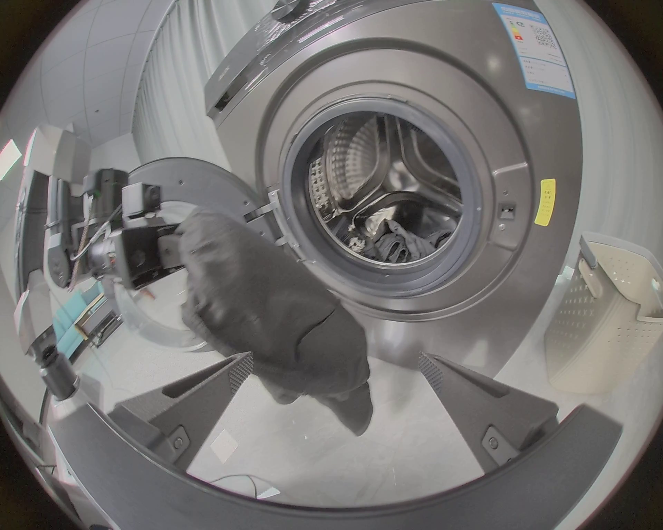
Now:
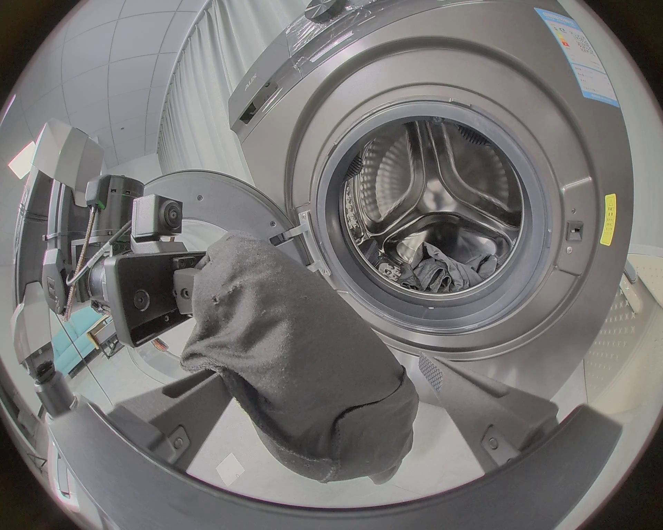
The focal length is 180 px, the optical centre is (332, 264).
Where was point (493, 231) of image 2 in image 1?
[452, 209]
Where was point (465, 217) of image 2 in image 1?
[427, 196]
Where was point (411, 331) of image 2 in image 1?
[369, 295]
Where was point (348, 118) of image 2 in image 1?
[307, 110]
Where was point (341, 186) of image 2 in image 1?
[306, 169]
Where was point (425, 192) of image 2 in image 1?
[391, 172]
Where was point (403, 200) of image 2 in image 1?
[368, 180]
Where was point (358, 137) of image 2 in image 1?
[315, 128]
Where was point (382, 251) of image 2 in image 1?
[353, 226]
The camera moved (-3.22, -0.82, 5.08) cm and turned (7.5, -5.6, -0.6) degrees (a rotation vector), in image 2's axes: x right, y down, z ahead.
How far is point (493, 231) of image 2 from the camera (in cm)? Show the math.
Match in image 1: (452, 209)
Lens distortion: too large to triangulate
Estimated depth: about 36.2 cm
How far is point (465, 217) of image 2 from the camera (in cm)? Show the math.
Match in image 1: (427, 196)
Lens distortion: too large to triangulate
Estimated depth: about 38.6 cm
